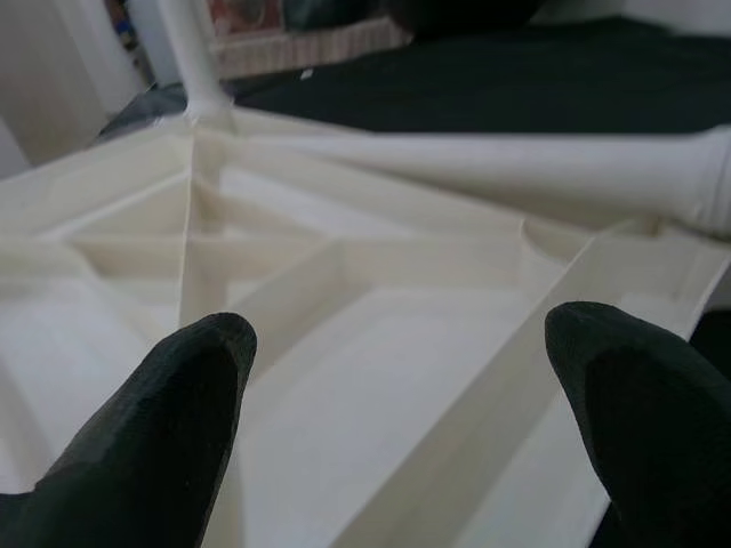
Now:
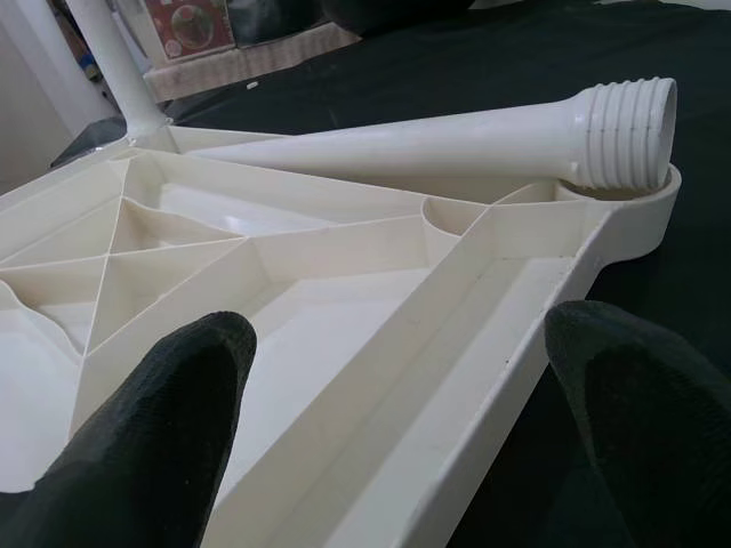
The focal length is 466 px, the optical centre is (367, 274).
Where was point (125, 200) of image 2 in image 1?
[194, 181]
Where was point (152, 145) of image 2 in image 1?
[215, 125]
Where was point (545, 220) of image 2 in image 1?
[654, 259]
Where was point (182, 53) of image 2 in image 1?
[230, 32]
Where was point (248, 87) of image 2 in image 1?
[303, 76]
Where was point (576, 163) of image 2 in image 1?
[699, 206]
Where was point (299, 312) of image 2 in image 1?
[384, 320]
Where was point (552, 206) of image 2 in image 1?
[662, 244]
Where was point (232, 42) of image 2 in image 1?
[281, 27]
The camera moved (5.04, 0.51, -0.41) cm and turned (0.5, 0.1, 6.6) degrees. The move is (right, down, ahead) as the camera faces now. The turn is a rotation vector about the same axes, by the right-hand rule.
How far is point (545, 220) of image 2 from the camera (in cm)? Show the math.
Match in image 1: (654, 259)
Lens distortion: small
Corrected for the turn = (654, 259) rotated by (-0.5, -0.1, -6.6) degrees = (649, 230)
Disparity in x = 649 - 545 = 104 px
Pixels from centre = 649 - 367 = 282 px
Depth = (focal length * move right - pixels from centre * move ahead) / disparity = (466 * 5.04 - 282 * (-0.41)) / 104 = (2348.64 - (-115.62)) / 104 = 2464.26 / 104 = 23.7 cm
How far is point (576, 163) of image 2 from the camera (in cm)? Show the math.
Match in image 1: (699, 206)
Lens distortion: small
Corrected for the turn = (699, 206) rotated by (-0.5, -0.1, -6.6) degrees = (688, 173)
Disparity in x = 688 - 576 = 112 px
Pixels from centre = 688 - 367 = 321 px
Depth = (focal length * move right - pixels from centre * move ahead) / disparity = (466 * 5.04 - 321 * (-0.41)) / 112 = (2348.64 - (-131.61)) / 112 = 2480.25 / 112 = 22.1 cm
